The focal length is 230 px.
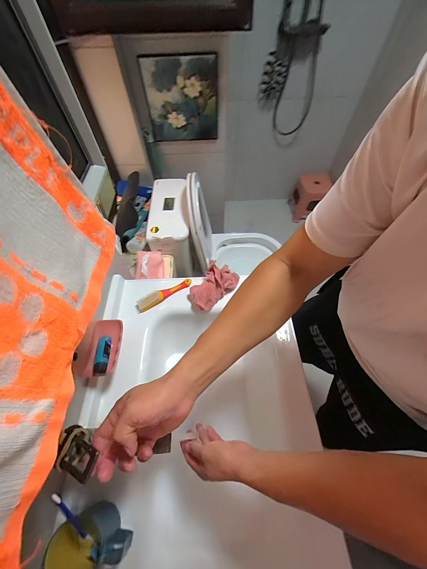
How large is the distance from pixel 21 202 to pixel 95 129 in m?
0.905

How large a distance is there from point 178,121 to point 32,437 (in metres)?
1.218

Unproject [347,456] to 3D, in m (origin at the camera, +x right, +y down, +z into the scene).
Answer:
(0.184, 0.236, 0.309)

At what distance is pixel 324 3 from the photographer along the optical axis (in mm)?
1306

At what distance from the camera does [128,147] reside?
1.037m

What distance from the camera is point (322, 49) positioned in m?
1.437

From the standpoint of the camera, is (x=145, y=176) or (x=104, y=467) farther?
(x=145, y=176)

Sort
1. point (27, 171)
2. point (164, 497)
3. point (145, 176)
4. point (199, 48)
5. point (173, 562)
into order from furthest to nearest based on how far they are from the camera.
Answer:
1. point (145, 176)
2. point (199, 48)
3. point (164, 497)
4. point (173, 562)
5. point (27, 171)

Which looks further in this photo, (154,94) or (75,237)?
(154,94)

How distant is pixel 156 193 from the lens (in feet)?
3.362

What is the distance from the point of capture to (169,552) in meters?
0.526

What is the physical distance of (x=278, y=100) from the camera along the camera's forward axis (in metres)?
1.628

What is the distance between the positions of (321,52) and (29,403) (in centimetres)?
219.9

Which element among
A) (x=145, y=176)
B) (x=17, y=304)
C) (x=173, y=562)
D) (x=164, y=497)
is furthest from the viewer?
(x=145, y=176)

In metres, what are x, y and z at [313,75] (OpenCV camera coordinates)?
(0.681, -1.423, 1.535)

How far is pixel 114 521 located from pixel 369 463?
1.439ft

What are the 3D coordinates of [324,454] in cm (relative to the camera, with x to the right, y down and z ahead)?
(16.2, 24.9, 33.0)

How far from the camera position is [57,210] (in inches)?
9.55

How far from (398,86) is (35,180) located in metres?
2.708

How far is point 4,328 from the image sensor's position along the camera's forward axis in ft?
0.591

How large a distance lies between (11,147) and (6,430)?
0.770 feet

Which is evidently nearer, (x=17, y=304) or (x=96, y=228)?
(x=17, y=304)

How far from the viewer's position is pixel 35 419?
7.64 inches
